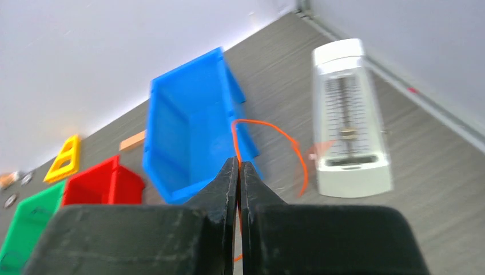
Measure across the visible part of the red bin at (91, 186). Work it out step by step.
Actual span ≈ 13.2 cm
Edges: (68, 181), (141, 178)
Span in pixels = sqrt((141 - 68)^2 + (181 - 178)^2) = 73 px
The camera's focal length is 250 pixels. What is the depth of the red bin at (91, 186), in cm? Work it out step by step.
Depth = focal length * actual span / span in pixels = 250 * 13.2 / 73 = 45.2 cm
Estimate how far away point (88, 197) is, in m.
0.483
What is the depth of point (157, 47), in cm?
60.0
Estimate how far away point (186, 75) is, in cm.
47.0
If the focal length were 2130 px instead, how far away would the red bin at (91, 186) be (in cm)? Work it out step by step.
Depth = focal length * actual span / span in pixels = 2130 * 13.2 / 73 = 385.2 cm
